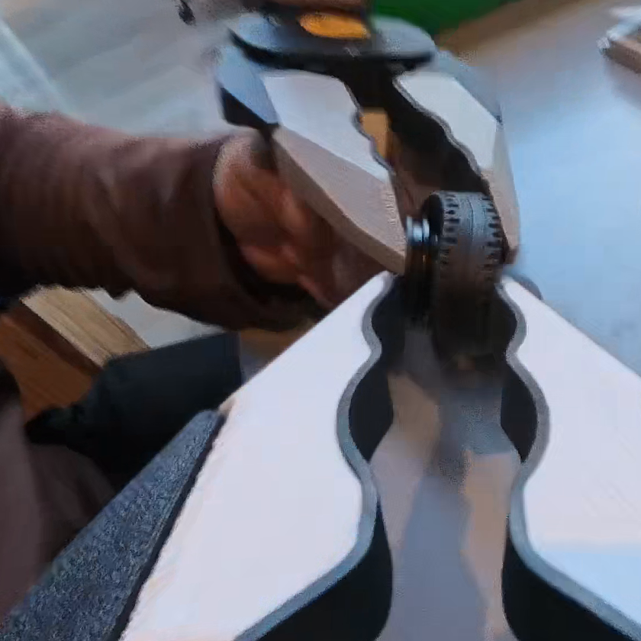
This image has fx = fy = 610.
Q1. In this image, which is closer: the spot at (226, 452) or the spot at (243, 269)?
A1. spot at (226, 452)

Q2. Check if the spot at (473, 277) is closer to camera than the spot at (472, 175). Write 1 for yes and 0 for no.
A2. 1

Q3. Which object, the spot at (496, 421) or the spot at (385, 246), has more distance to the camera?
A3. spot at (496, 421)

